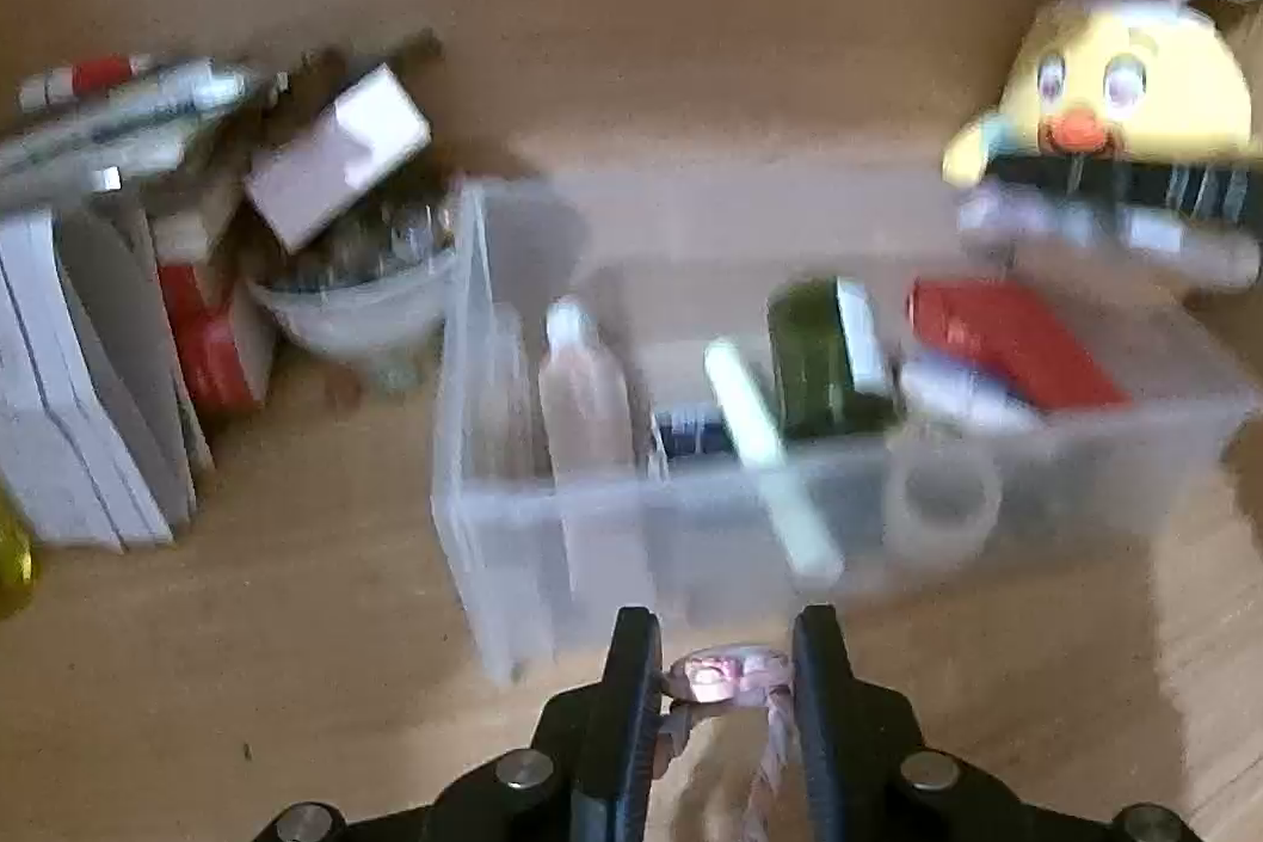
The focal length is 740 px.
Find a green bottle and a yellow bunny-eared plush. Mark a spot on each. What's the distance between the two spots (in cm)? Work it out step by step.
Green bottle: at (826, 356), depth ≈ 24.3 cm
Yellow bunny-eared plush: at (1145, 80), depth ≈ 28.2 cm
Difference in the image plane ≈ 22.4 cm
Depth difference = 28.2 - 24.3 = 3.9 cm
Distance = √(difference in the image plane² + depth difference²) = √(22.4² + 3.9²) = 22.7 cm
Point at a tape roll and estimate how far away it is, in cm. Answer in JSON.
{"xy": [946, 479], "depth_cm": 18.3}
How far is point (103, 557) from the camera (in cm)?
20.3
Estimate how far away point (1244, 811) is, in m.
0.170
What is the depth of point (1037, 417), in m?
0.253
